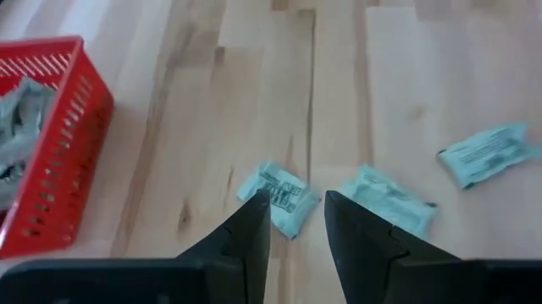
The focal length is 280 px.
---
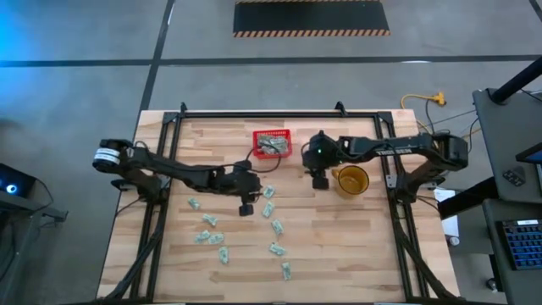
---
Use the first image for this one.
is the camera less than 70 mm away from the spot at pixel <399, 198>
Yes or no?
No
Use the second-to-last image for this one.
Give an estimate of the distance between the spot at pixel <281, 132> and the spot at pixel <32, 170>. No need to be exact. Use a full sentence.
The real-world distance between the spot at pixel <281, 132> and the spot at pixel <32, 170> is approximately 152 mm.
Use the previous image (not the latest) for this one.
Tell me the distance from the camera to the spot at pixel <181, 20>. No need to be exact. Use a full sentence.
Seen from the camera, the spot at pixel <181, 20> lies at a depth of 266 mm.
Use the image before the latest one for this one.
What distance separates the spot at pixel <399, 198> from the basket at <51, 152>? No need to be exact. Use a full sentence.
The 3D distance between the spot at pixel <399, 198> and the basket at <51, 152> comes to 213 mm.
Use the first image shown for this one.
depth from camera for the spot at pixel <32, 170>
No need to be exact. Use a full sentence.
The range from the camera to the spot at pixel <32, 170> is 152 mm.
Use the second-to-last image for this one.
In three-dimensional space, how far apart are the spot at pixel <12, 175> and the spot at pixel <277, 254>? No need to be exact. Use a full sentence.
Taking depth into account, the spot at pixel <12, 175> and the spot at pixel <277, 254> are 180 mm apart.
